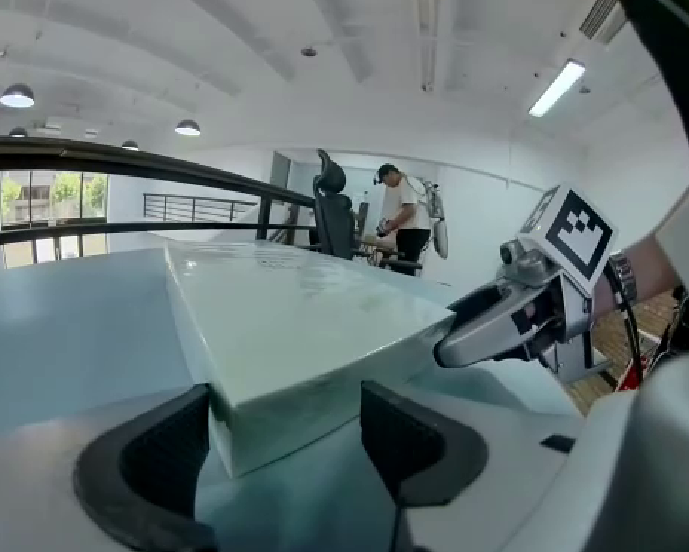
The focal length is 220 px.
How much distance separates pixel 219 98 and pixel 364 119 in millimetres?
3551

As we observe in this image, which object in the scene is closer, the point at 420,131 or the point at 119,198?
the point at 420,131

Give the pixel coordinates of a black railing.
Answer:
[42,159]

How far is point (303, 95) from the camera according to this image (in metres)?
3.752

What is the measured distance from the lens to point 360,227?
3.980 meters

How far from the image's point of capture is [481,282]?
152.92 inches

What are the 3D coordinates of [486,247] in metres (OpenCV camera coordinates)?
(2.475, -0.489, 3.746)

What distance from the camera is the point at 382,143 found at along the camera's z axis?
12.137 feet

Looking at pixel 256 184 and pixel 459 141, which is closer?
pixel 256 184

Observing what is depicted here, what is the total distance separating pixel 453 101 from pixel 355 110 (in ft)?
5.672

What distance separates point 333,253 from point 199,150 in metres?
6.013

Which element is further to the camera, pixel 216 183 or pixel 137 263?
pixel 216 183

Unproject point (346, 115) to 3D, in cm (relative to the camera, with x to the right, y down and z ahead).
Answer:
(16.9, -299.1, 371.0)

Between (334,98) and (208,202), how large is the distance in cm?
388.0

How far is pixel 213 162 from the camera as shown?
4560mm

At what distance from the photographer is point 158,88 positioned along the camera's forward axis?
286.1 cm

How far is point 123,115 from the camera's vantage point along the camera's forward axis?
3.141 m

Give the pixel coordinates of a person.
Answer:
(403,208)

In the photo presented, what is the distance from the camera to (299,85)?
3704 millimetres
